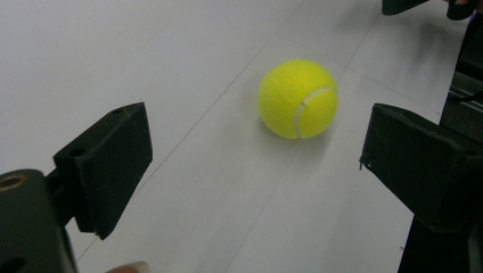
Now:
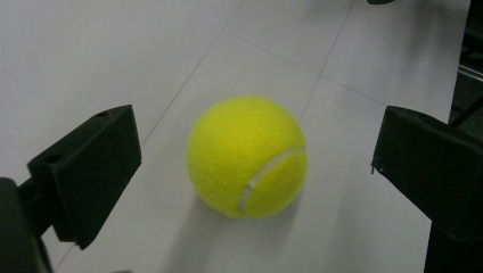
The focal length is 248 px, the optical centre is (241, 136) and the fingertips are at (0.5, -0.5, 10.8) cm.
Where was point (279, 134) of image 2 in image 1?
[322, 76]
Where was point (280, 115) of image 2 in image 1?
[323, 68]
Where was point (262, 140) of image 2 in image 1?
[312, 77]
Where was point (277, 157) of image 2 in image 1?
[321, 88]
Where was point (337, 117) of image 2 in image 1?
[358, 96]
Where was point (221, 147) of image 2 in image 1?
[287, 79]
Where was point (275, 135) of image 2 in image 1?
[320, 76]
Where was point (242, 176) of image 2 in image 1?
[299, 96]
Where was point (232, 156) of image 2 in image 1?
[294, 83]
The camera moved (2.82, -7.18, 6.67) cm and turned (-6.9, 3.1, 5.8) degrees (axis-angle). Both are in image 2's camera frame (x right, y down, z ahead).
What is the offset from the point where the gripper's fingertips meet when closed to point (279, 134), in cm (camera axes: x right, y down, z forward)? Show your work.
Match in image 1: (322, 76)
Lens distortion: small
Corrected for the turn = (322, 76) rotated by (6.9, -3.1, -5.8) degrees = (302, 37)
Parallax in y = 37 - 134 = -97 px
Pixels from centre = 37 - 136 = -99 px
Depth = (focal length * move down - pixels from centre * move ahead) / parallax = (248 * (-7.18) - (-99) * 6.67) / (-97) = (-1780.64 - (-660.33)) / (-97) = -1120.31 / (-97) = 11.5 cm
Right of the camera = (x - centre x) * depth / focal length = (279 - 241) * 11.5 / 248 = 1.8 cm
Down from the camera = (y - centre y) * depth / focal length = (134 - 136) * 11.5 / 248 = -0.1 cm
From the fingertips = (right, down, depth) - fingertips = (1.8, -0.1, 11.5) - (0.5, -0.5, 10.8) = (1.3, 0.4, 0.7) cm
Would the fingertips close on that exact spot? maybe
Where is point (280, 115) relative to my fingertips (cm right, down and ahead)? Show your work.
Match in image 1: (323, 68)
Lens distortion: small
Corrected for the turn = (323, 68) rotated by (6.9, -3.1, -5.8) degrees = (303, 28)
Parallax in y = 28 - 115 = -87 px
Pixels from centre = 28 - 136 = -108 px
Depth = (focal length * move down - pixels from centre * move ahead) / parallax = (248 * (-7.18) - (-108) * 6.67) / (-87) = (-1780.64 - (-720.36)) / (-87) = -1060.28 / (-87) = 12.2 cm
Right of the camera = (x - centre x) * depth / focal length = (280 - 241) * 12.2 / 248 = 1.9 cm
Down from the camera = (y - centre y) * depth / focal length = (115 - 136) * 12.2 / 248 = -1.0 cm
From the fingertips = (right, down, depth) - fingertips = (1.9, -1.0, 12.2) - (0.5, -0.5, 10.8) = (1.4, -0.5, 1.4) cm
Would the fingertips close on that exact spot? no
